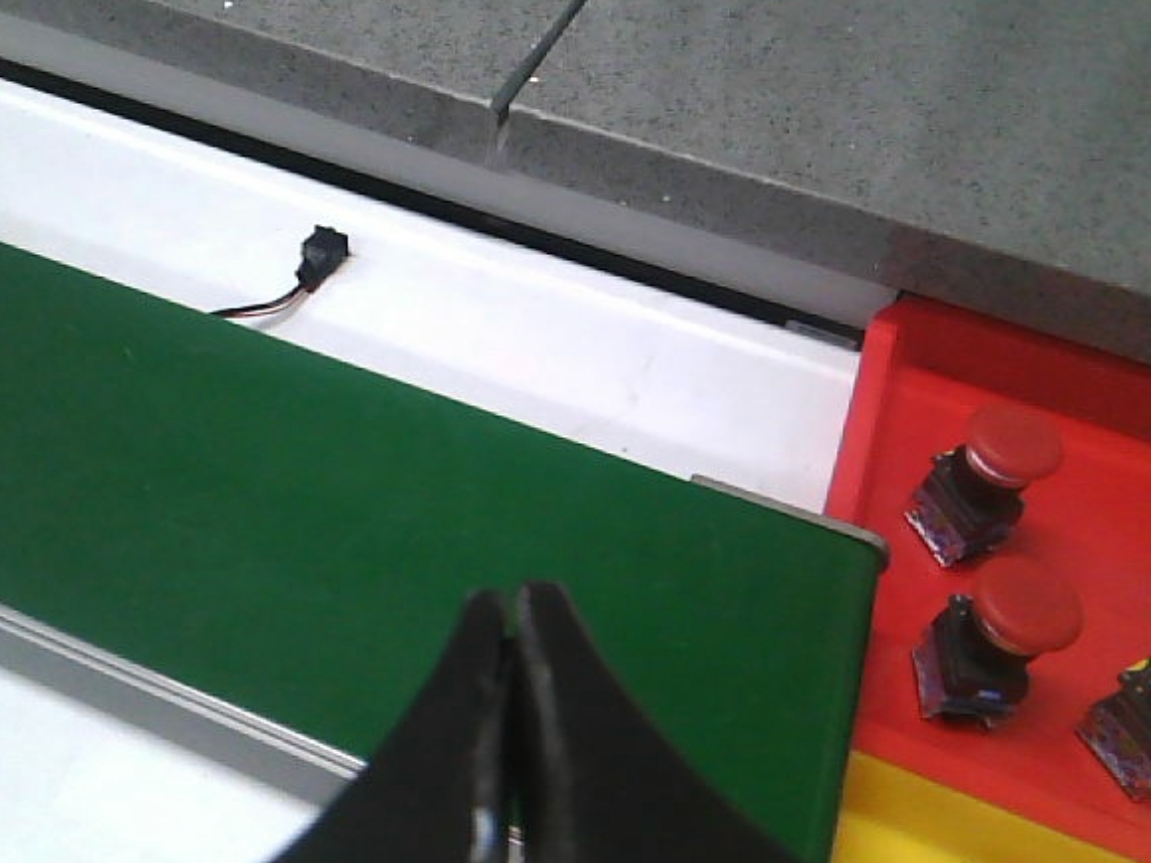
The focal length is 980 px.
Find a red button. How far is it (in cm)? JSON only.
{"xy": [1028, 613], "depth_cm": 34.6}
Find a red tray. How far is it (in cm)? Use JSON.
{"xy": [937, 360], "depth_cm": 51.1}
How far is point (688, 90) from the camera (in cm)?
51.8
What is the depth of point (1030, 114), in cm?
52.2
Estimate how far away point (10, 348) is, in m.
0.413
